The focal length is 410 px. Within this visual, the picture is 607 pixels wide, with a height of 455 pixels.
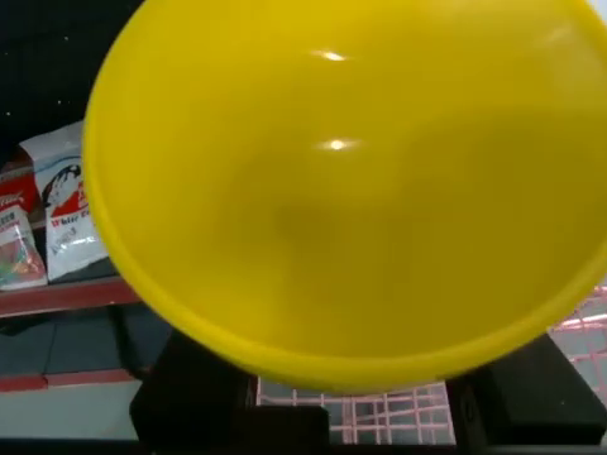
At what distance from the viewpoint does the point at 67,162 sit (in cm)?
61.0

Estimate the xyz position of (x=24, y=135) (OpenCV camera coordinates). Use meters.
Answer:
(-0.476, -0.157, 0.724)

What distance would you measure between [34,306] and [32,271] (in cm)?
6.0

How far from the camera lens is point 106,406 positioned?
97.3cm

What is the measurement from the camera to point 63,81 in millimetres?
622

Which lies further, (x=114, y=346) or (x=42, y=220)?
(x=114, y=346)

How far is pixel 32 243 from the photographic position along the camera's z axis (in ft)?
1.958

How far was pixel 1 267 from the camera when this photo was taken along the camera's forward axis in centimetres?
59.6

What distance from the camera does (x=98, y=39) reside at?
56.1 centimetres

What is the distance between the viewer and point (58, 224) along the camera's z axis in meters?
0.586

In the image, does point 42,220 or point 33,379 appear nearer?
point 42,220

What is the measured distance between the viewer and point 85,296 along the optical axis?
593 millimetres

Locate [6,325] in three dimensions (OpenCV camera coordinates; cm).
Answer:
(-72.5, 24.0, 103.8)

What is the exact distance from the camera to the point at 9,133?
0.720m

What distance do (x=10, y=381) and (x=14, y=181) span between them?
628mm

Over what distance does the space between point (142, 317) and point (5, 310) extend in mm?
355

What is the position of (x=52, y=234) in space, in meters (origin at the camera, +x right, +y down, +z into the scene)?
(-0.347, 0.010, 0.586)

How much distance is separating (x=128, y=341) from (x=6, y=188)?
457 mm

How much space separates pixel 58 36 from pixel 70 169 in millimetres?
177

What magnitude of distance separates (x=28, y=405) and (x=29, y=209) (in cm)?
67.3
